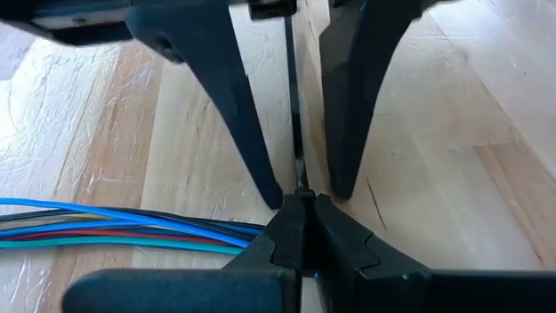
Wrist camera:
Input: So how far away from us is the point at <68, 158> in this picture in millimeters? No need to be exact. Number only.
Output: 133
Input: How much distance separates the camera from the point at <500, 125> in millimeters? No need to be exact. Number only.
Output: 140
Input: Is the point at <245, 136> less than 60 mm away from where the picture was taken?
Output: no
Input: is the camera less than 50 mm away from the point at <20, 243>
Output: no
